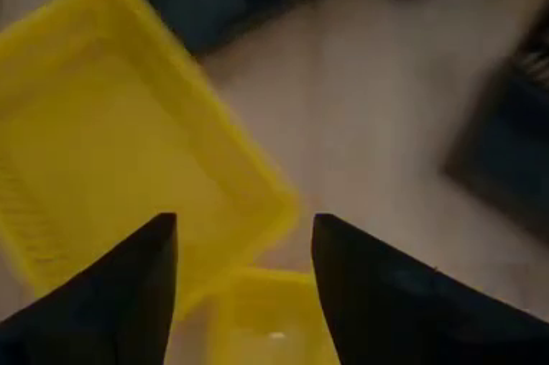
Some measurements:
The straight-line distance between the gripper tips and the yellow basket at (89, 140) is 177 millimetres.
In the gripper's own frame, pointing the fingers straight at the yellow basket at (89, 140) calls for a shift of 79 millimetres to the left and 25 millimetres down.
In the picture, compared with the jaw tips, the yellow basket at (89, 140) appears higher.
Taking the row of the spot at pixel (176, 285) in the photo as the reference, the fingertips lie above it.
